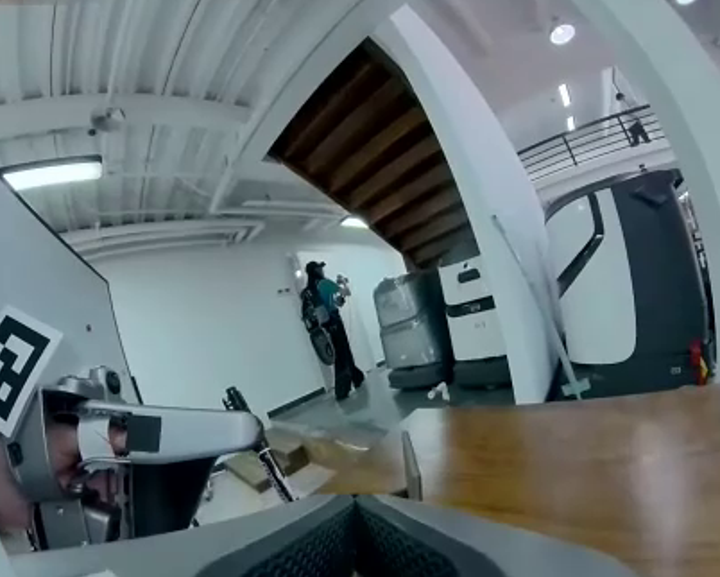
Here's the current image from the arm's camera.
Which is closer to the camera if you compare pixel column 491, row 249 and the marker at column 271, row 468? the marker at column 271, row 468
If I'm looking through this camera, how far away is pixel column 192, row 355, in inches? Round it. ~102 in
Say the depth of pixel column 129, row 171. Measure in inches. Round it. ~75 in
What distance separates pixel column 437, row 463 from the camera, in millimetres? ~397 mm
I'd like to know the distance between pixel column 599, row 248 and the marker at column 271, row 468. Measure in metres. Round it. ~1.43 m
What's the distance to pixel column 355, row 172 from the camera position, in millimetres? ~2426 mm
